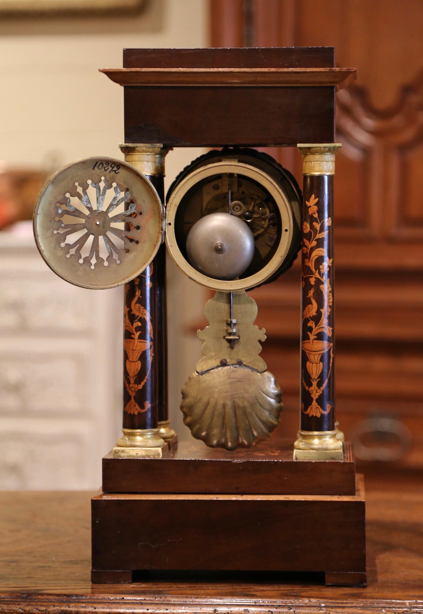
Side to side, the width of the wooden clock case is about 222 millimetres.
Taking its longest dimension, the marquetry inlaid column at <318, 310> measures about 286 millimetres.
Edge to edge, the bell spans 63 millimetres.
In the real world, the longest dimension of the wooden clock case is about 474 millimetres.
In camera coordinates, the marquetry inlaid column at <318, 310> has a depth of 1070 millimetres.
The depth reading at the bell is 1069 millimetres.
